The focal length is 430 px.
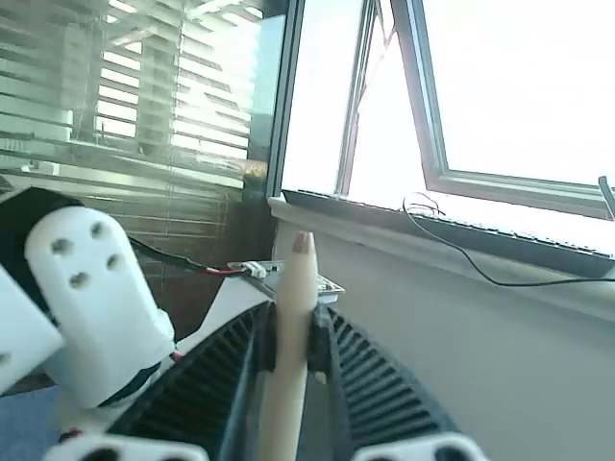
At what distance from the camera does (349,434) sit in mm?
79

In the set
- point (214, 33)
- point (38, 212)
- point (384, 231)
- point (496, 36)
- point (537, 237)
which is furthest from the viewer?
point (496, 36)

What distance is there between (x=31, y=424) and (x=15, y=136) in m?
0.341

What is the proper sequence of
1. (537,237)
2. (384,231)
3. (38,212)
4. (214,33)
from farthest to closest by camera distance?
(214,33) > (384,231) > (537,237) > (38,212)

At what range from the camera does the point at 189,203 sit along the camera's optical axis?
680 millimetres

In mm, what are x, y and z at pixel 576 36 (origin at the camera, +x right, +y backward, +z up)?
(403, -678, 306)

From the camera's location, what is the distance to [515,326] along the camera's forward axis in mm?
457

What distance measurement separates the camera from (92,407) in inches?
5.29

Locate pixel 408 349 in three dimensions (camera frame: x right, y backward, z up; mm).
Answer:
(115, -555, -151)

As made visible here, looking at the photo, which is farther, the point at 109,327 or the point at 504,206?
the point at 504,206

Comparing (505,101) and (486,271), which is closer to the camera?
(486,271)

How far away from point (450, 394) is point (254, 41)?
0.602 m

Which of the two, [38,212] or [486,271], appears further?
[486,271]

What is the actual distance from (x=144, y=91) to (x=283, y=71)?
0.711 feet

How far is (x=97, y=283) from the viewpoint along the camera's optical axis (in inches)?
4.58

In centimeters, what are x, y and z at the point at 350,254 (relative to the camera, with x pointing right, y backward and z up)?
(4.5, -62.2, -3.3)

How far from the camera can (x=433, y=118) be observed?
2.914 ft

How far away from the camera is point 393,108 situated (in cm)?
87.5

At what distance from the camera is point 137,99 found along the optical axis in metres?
0.615

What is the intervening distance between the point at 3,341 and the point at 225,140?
0.639 meters

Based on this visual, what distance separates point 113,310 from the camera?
0.122m

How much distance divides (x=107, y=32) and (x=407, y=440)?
654 mm

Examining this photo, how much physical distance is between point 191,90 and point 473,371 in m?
0.550
